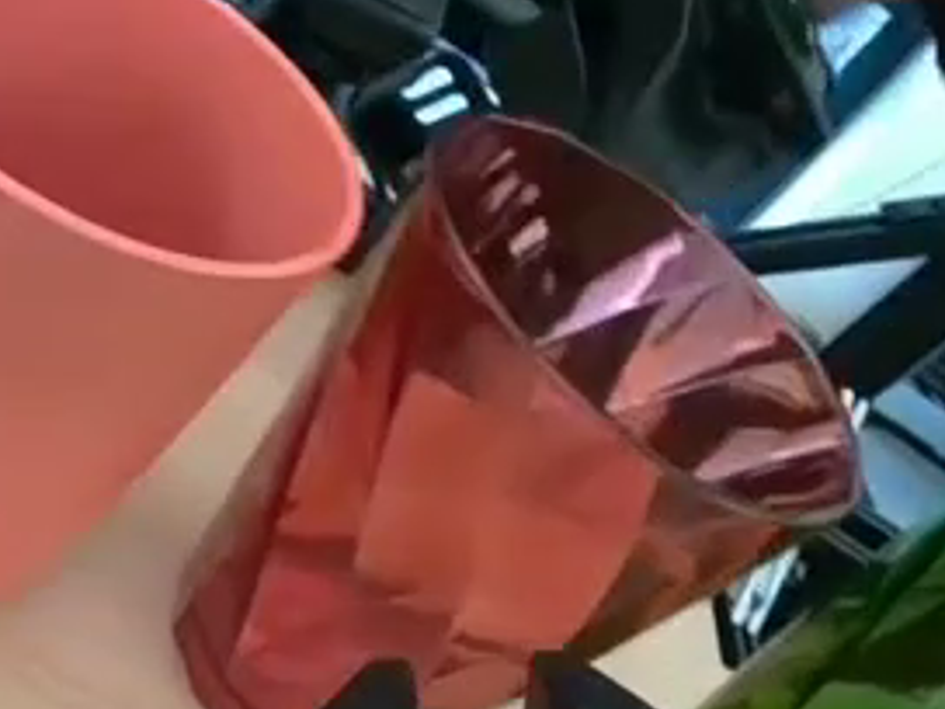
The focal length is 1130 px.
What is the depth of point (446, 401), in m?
0.165
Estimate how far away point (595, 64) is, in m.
0.268
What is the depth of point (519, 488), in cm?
16.5
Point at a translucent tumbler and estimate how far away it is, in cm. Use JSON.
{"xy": [515, 425], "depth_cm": 16.0}
